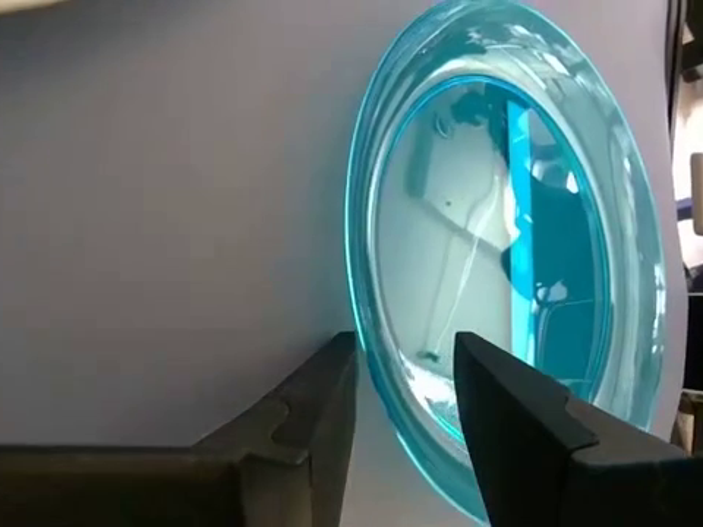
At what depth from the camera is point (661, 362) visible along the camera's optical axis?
0.186 m

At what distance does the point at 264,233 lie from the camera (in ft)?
0.323

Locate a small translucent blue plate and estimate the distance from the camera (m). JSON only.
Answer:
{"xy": [516, 251], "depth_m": 0.157}

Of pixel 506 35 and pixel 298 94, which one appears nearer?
pixel 298 94

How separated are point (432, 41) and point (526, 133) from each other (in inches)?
2.09

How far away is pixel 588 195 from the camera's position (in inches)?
6.90

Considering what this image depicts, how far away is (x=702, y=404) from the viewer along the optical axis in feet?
0.625

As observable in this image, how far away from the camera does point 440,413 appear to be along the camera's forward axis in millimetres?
126

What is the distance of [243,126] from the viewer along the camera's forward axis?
0.319 feet

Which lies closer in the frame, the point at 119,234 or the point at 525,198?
the point at 119,234

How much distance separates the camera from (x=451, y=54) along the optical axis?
0.449 ft

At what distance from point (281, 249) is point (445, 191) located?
6.1 centimetres

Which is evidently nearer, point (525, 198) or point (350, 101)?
point (350, 101)

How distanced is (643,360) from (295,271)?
0.495 feet

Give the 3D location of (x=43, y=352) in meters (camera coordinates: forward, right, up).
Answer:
(0.075, -0.049, -0.014)

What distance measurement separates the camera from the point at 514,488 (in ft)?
0.240

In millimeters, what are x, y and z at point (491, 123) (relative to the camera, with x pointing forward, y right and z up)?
(153, 45, 45)

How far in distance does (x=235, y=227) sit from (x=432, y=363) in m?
0.068
